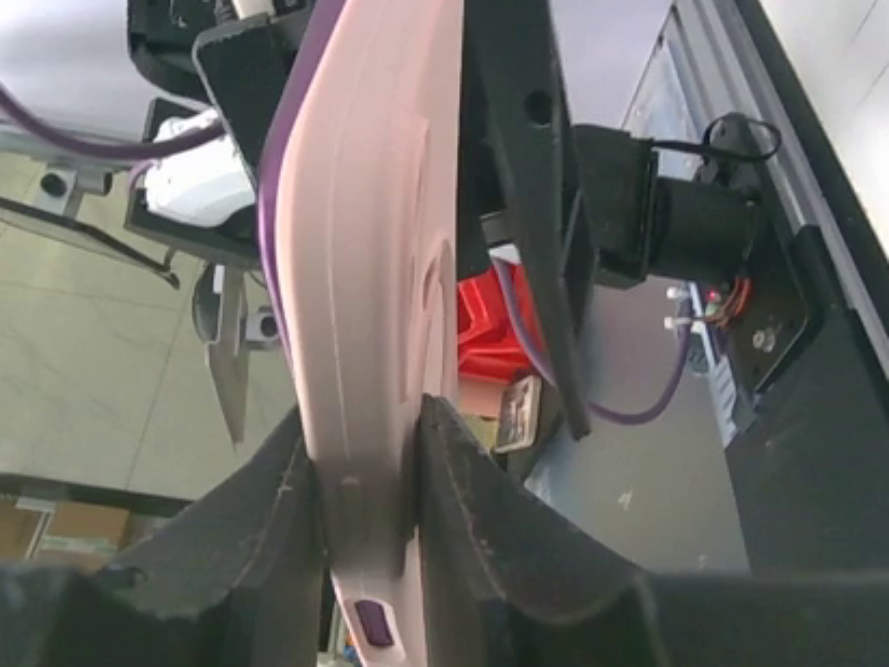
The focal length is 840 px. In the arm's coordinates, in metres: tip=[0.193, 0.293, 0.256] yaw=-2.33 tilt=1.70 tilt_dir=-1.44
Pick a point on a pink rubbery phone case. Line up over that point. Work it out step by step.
Pink rubbery phone case: at (370, 165)
Going straight down, the gripper lands: right of the image
Offset right in the image ≈ 0.043 m, ignoring height (the point only appears left of the landing spot because of the viewpoint)
Offset up in the image ≈ -0.050 m
Image right, in the arm's axes = (cos(yaw), sin(yaw)) = (cos(-2.33), sin(-2.33)) = (-0.688, -0.725)
Image up, in the arm's axes = (-sin(yaw), cos(yaw)) = (0.725, -0.688)
Move = offset right × image right + offset up × image up = 0.043 × (-0.688, -0.725) + (-0.050) × (0.725, -0.688) = (-0.066, 0.003) m
New position = tip + move = (0.193, 0.293) + (-0.066, 0.003) = (0.127, 0.296) m
Distance to move = √((-0.066)² + 0.003²) = 0.066 m
Lined up before the move (within 0.02 m)? 0.066 ≥ 0.02, so no
